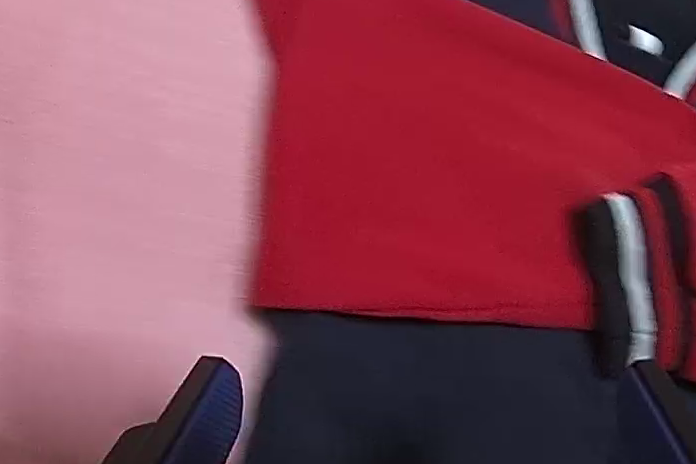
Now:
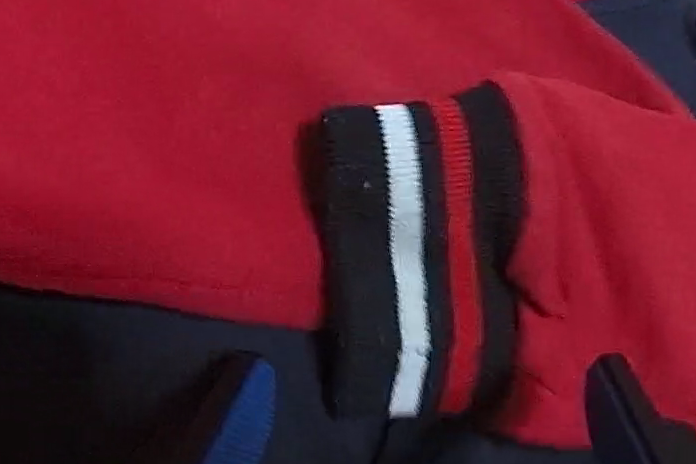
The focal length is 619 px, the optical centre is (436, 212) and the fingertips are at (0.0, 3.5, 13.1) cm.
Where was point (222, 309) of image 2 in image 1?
[541, 321]
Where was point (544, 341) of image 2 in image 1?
out of view
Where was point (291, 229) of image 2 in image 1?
[572, 271]
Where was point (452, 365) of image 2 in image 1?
[663, 339]
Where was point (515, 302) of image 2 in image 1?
[691, 299]
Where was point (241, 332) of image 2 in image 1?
[550, 334]
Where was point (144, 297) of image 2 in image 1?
[497, 319]
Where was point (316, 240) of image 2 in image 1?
[588, 276]
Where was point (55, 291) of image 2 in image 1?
[450, 320]
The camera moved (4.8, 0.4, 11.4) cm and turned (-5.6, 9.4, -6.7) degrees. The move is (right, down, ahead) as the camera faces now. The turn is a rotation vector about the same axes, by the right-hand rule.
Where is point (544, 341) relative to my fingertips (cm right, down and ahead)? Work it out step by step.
Same point in image 1: out of view, so can't triangulate
Depth by eye: about 16.2 cm
Right of the camera = (x - centre x) * depth / focal length = (544 - 436) * 16.2 / 619 = 2.8 cm
Down from the camera = (y - centre y) * depth / focal length = (341 - 212) * 16.2 / 619 = 3.4 cm
From the fingertips = (right, down, depth) - fingertips = (2.8, 3.4, 16.2) - (0.0, 3.5, 13.1) = (2.8, -0.1, 3.1) cm
Would closing now pinch that exact spot? no
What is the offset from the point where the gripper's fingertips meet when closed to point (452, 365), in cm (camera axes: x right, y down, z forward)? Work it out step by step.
Same point in image 1: (663, 339)
Lens distortion: too large to triangulate
Depth by eye: about 14.6 cm
Right of the camera = (x - centre x) * depth / focal length = (452 - 436) * 14.6 / 619 = 0.4 cm
Down from the camera = (y - centre y) * depth / focal length = (365 - 212) * 14.6 / 619 = 3.6 cm
From the fingertips = (right, down, depth) - fingertips = (0.4, 3.6, 14.6) - (0.0, 3.5, 13.1) = (0.4, 0.1, 1.5) cm
Would closing now pinch that exact spot? maybe
